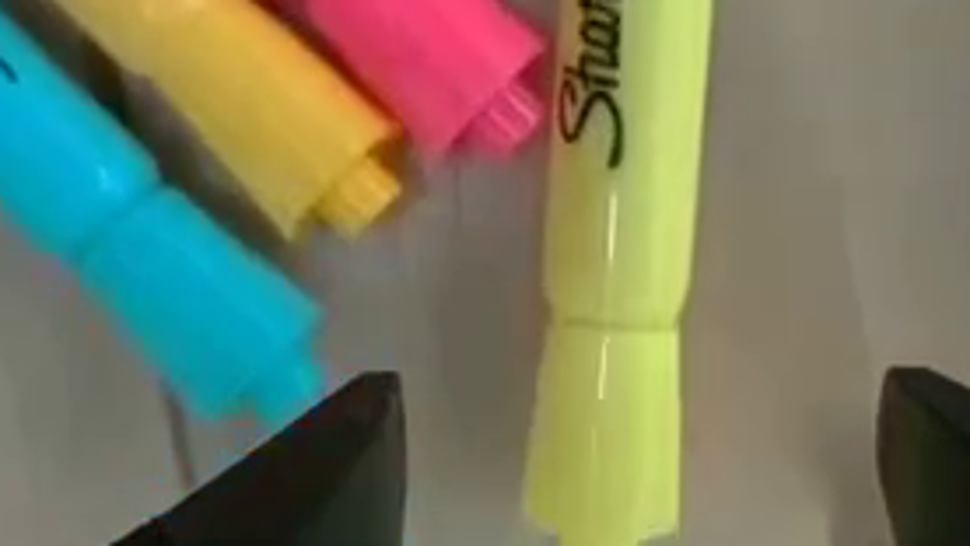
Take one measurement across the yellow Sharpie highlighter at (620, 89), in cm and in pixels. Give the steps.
Real span ≈ 1.6 cm
Edges: (556, 85), (706, 95)
Span in the image = √((706 − 556)² + (95 − 85)²) = 150 px
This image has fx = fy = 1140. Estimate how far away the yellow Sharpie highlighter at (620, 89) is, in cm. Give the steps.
Distance = focal length × real span / span in the image = 1140 × 1.6 / 150 = 12.2 cm
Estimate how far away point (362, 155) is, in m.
0.125
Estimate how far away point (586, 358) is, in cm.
12.6
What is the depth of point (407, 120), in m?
0.127
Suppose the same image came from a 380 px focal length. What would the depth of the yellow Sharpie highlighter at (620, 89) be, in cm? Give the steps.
Distance = focal length × real span / span in the image = 380 × 1.6 / 150 = 4.1 cm
